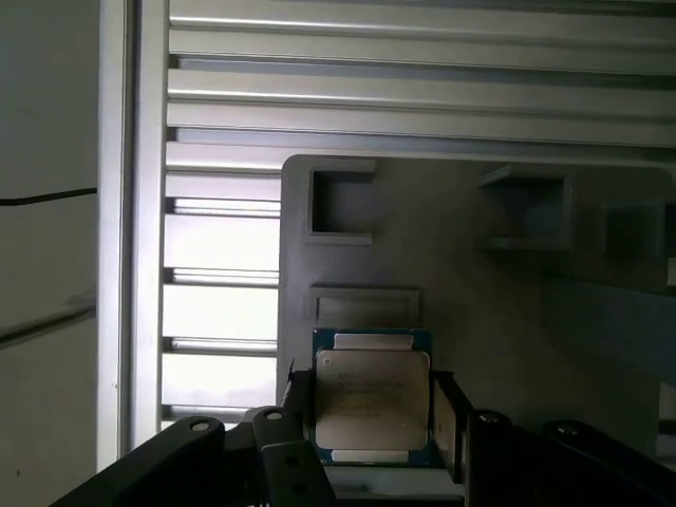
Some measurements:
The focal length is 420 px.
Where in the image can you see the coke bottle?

Coke bottle not found

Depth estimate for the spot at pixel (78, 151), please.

107.6 cm

